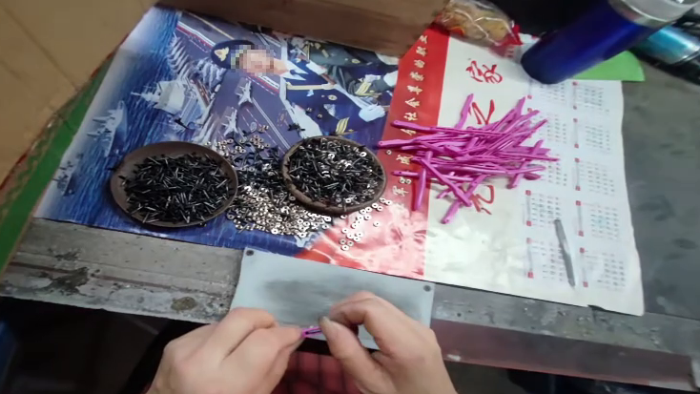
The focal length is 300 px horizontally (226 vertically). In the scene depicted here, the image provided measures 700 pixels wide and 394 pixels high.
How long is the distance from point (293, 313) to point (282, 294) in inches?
1.01

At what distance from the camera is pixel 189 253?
25.5 centimetres

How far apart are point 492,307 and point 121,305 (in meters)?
0.380

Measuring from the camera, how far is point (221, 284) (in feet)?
0.832

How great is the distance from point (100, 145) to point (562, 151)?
22.36 inches

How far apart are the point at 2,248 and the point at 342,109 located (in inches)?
15.50

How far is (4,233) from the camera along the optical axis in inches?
6.95

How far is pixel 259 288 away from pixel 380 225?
15.8 cm

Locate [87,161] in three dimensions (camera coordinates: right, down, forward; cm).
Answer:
(-25.7, -4.9, 25.1)

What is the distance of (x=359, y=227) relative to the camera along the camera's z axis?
334mm

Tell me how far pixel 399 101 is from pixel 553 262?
1.035 feet

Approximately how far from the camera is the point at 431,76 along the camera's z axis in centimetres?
47.1

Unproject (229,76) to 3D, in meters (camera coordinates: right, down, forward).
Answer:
(-0.144, -0.186, 0.357)

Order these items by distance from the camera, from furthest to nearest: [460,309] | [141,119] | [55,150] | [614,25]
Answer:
[614,25], [460,309], [141,119], [55,150]

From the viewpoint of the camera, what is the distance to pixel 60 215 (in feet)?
0.724

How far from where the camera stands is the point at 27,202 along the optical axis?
0.200 metres

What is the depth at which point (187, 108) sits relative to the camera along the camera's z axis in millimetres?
317

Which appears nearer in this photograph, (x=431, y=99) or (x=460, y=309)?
(x=460, y=309)

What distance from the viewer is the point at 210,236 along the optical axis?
0.268 metres

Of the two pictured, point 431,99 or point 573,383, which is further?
point 573,383

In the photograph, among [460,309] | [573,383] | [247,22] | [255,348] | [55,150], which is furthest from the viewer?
[573,383]

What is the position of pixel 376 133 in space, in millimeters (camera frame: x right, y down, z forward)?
(25, -96, 397)

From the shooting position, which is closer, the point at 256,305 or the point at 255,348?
the point at 255,348
